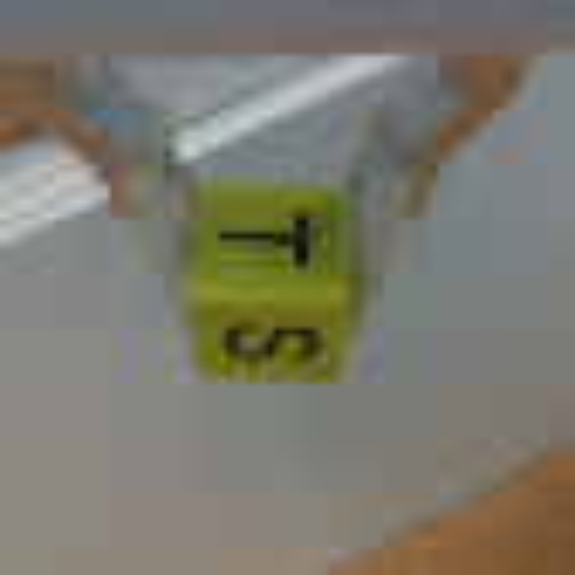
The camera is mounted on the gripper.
Work out which of the point at (x=147, y=65) and the point at (x=434, y=222) is closer to the camera.
Answer: point at (x=147, y=65)
Work out which of the point at (x=243, y=92) and the point at (x=229, y=414) is closer to the camera.
Answer: point at (x=243, y=92)
I'd like the distance from the camera to the point at (x=99, y=373). [metres]
Answer: 0.252
What distance separates the point at (x=147, y=65) from the point at (x=270, y=140) (metres)?
Answer: 0.044
Report the depth value at the point at (x=270, y=140). [metres]
Answer: 0.225
How far back from the lens is the point at (x=325, y=92) (metres)?
Answer: 0.226
Measure how far the point at (x=325, y=92) and the point at (x=99, y=373) are from each other. [metres]
Answer: 0.123
